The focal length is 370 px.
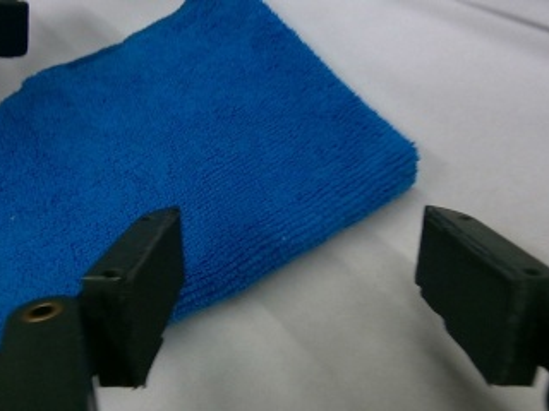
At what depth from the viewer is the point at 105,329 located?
0.066 m

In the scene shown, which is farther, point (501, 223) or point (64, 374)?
point (501, 223)

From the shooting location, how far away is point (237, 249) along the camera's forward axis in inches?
4.85

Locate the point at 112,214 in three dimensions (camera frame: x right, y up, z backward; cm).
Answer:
(-5.9, -0.3, -13.4)

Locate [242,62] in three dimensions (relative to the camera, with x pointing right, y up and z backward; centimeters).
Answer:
(-1.5, 6.6, -17.1)

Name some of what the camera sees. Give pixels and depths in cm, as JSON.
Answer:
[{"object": "cloth", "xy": [187, 146], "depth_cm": 15.4}]

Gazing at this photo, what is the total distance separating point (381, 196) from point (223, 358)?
0.239 ft

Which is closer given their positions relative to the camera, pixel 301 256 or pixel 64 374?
pixel 64 374

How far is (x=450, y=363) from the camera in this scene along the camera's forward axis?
105mm

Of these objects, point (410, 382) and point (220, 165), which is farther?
point (220, 165)

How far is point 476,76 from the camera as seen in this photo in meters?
0.154

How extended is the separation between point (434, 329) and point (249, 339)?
0.056m

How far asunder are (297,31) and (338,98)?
0.217 feet

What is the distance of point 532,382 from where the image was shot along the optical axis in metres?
0.068

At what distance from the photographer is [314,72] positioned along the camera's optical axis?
0.516ft

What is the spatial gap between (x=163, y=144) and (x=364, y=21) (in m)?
0.116

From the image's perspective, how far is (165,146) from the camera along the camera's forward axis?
0.513 ft

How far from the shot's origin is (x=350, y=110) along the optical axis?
0.142 meters
